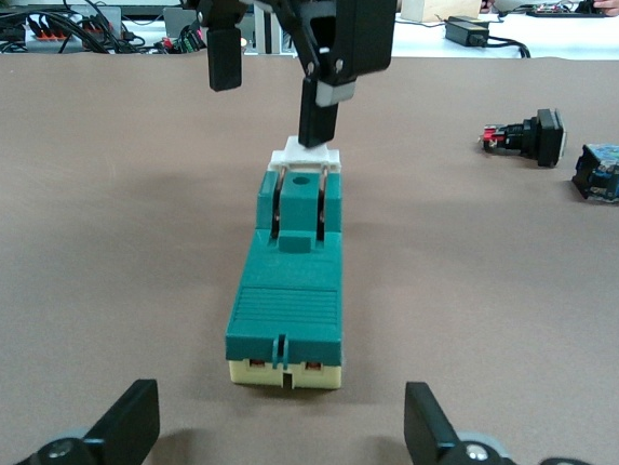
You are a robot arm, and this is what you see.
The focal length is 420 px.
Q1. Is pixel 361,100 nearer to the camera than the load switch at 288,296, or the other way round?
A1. load switch at 288,296

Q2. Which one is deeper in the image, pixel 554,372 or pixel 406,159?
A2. pixel 406,159

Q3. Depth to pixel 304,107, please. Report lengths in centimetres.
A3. 22.9

